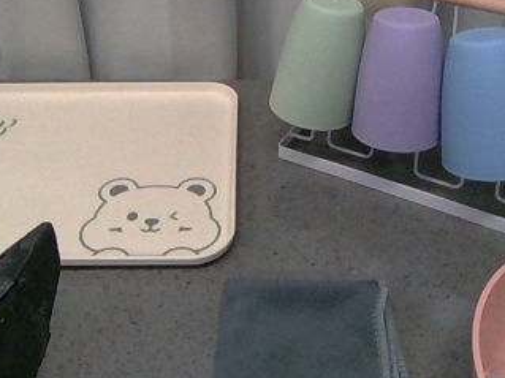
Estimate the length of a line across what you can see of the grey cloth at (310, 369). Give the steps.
Actual size ≈ 12.1 cm
Edges: (215, 367), (405, 372)
Apparent size = √((405 - 215)² + (372 - 367)²) = 190 px
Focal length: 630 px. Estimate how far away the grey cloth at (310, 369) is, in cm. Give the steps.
Distance from the camera = focal length × actual size / apparent size = 630 × 12.1 / 190 = 40.1 cm
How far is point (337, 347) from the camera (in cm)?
41.5
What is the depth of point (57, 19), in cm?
71.2
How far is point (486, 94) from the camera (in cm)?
47.1
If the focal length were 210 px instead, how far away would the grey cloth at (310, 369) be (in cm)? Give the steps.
Distance from the camera = focal length × actual size / apparent size = 210 × 12.1 / 190 = 13.4 cm
